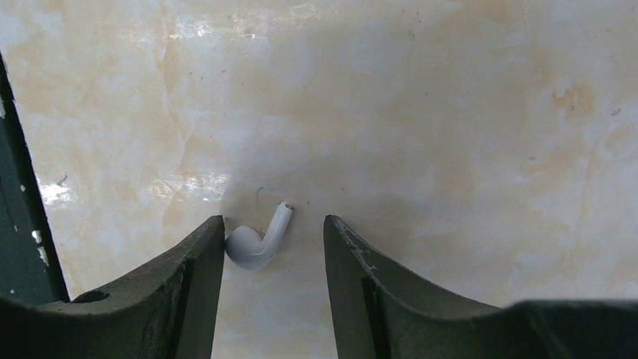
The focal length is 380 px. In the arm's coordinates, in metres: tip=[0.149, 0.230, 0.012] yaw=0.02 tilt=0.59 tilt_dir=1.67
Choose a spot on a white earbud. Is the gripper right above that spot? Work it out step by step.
White earbud: at (249, 249)
Where the gripper would land: (275, 220)
Gap right in the picture ≈ -0.010 m
Gap up in the picture ≈ -0.013 m
Picture right, in the arm's axes = (cos(yaw), sin(yaw)) = (cos(0.02), sin(0.02)) = (1.000, 0.020)
Picture up, in the arm's axes = (-sin(yaw), cos(yaw)) = (-0.020, 1.000)
Move = gap right * picture right + gap up * picture up = -0.010 * (1.000, 0.020) + (-0.013) * (-0.020, 1.000) = (-0.010, -0.013) m
Target = tip + move = (0.149, 0.230) + (-0.010, -0.013) = (0.139, 0.217) m
Distance to move = sqrt((-0.010)^2 + (-0.013)^2) = 0.016 m
Lined up (within 0.02 m)? 0.016 < 0.02, so yes
